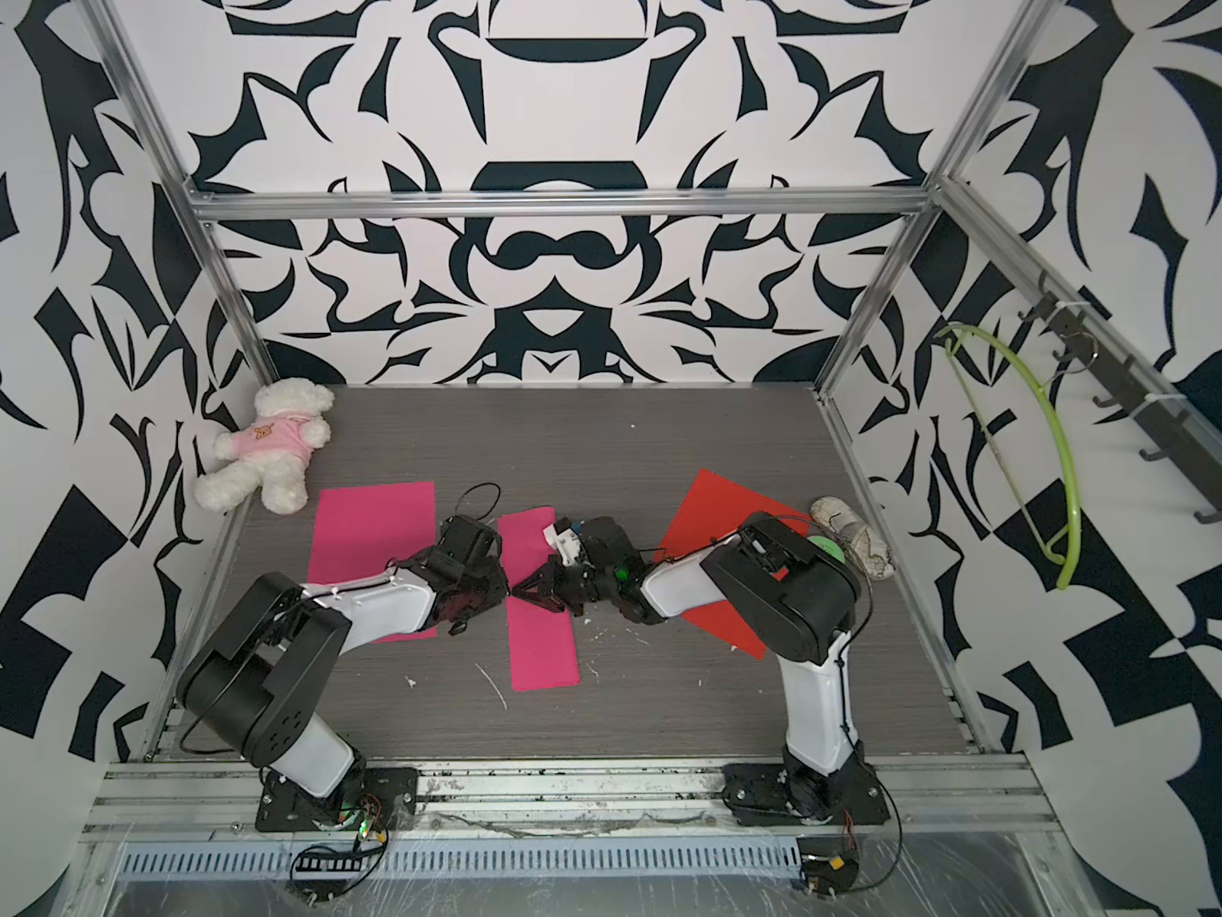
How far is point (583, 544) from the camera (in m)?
0.81
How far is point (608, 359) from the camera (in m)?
1.22
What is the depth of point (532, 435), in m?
1.15
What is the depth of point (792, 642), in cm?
53.0
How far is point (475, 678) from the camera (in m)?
0.86
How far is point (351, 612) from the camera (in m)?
0.52
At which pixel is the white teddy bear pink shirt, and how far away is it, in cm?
(271, 456), 101.5 cm
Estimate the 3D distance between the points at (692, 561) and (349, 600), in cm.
37.0
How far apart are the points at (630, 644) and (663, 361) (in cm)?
60.3
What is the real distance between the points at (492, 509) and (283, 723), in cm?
42.4
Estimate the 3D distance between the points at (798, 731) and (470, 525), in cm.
44.0
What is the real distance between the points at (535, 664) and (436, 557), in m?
0.26
